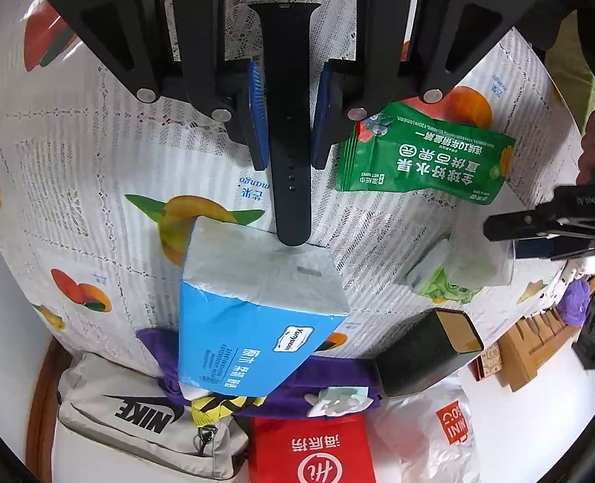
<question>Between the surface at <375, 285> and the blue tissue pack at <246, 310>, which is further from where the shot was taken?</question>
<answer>surface at <375, 285></answer>
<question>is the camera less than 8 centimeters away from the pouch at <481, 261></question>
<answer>No</answer>
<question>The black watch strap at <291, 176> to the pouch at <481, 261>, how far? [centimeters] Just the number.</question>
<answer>13.7</answer>
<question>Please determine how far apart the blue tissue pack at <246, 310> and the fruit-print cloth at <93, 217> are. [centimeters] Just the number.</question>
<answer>13.1</answer>
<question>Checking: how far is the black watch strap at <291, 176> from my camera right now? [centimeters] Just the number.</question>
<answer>12.3</answer>
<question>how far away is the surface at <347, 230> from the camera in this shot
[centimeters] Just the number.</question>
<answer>15.6</answer>
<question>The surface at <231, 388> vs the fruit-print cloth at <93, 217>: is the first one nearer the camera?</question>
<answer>No</answer>
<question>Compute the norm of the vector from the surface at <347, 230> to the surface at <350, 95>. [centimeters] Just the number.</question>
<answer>9.7</answer>
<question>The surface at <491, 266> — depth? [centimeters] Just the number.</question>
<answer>13.0</answer>
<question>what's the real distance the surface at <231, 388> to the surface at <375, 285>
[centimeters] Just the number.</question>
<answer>14.8</answer>
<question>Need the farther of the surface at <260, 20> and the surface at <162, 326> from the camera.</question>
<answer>surface at <162, 326></answer>
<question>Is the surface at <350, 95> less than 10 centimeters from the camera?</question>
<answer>Yes</answer>
